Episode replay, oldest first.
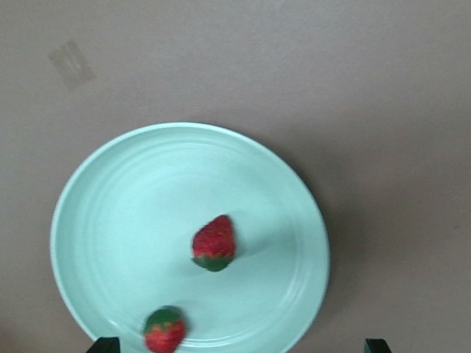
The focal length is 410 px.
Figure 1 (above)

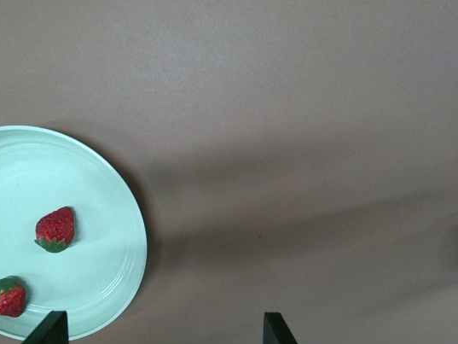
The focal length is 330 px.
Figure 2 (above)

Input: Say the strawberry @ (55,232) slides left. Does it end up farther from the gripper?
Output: yes
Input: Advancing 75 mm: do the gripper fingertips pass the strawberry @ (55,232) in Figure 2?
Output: no
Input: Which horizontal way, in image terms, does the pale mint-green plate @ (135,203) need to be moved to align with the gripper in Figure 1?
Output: right
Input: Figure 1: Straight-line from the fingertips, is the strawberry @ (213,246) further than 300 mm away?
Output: no
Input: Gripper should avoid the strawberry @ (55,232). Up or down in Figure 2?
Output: down
